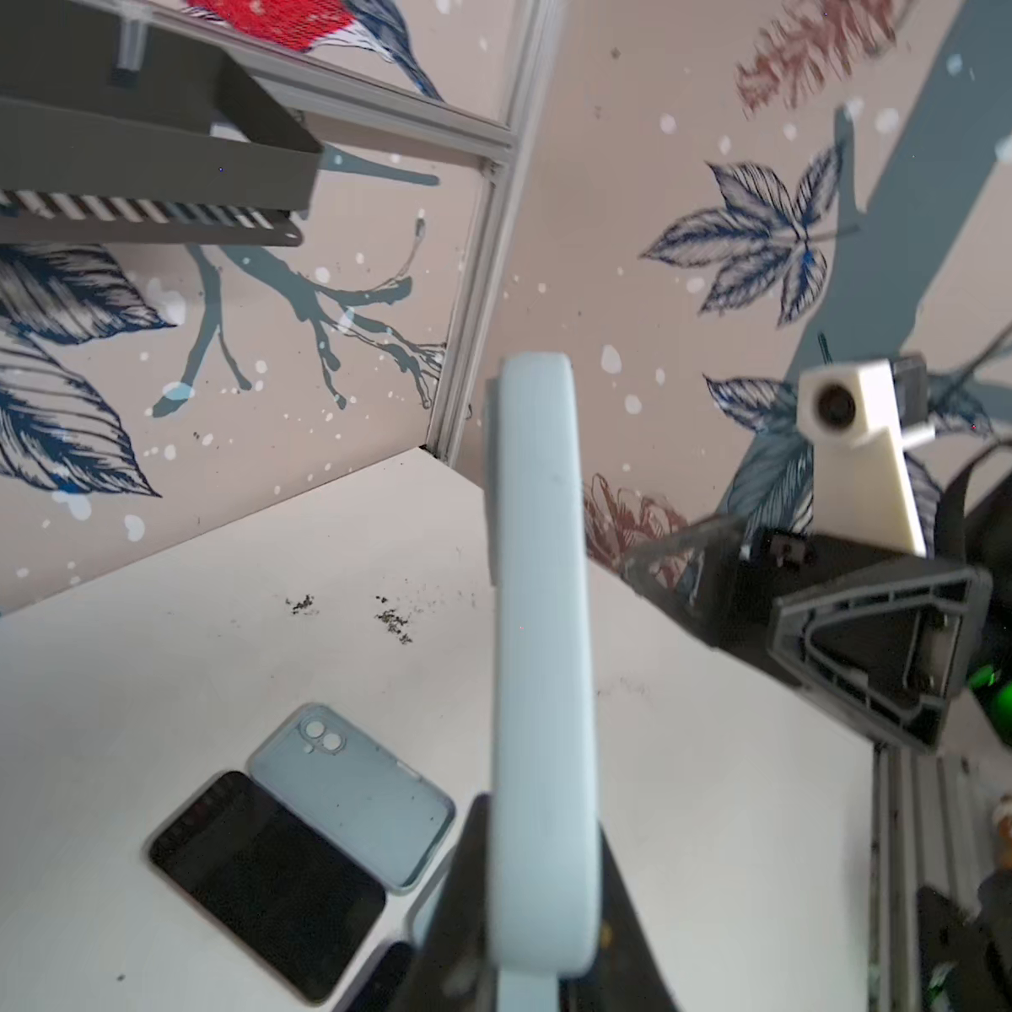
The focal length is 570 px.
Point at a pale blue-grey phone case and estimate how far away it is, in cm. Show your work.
Location: (353, 792)
Edge pixels: (277, 730), (433, 853)
Size in the image = sqrt((433 - 277)^2 + (853 - 730)^2) = 199 px
True size: about 15.3 cm
Distance = focal length * true size / size in the image = 570 * 15.3 / 199 = 43.8 cm
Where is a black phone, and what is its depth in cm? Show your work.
Location: (246, 858)
Edge pixels: (188, 805), (355, 952)
Size in the image = sqrt((355 - 188)^2 + (952 - 805)^2) = 222 px
True size: about 14.5 cm
Distance = focal length * true size / size in the image = 570 * 14.5 / 222 = 37.2 cm
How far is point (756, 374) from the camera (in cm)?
65.2
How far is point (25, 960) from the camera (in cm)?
31.3
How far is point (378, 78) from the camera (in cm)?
55.7
